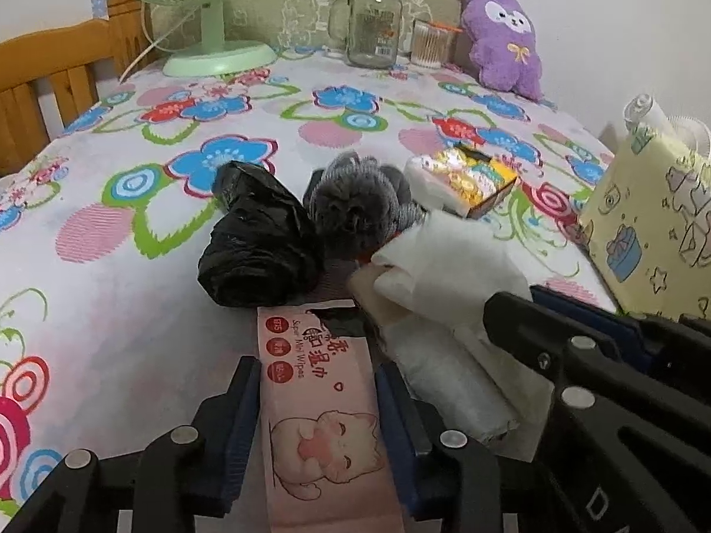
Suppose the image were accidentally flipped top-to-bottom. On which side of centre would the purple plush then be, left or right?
right
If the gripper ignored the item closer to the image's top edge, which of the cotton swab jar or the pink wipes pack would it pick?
the pink wipes pack
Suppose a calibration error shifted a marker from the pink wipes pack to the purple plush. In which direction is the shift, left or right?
right
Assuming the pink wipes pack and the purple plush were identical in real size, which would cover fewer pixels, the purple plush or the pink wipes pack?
the purple plush
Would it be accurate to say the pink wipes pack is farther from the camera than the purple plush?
no
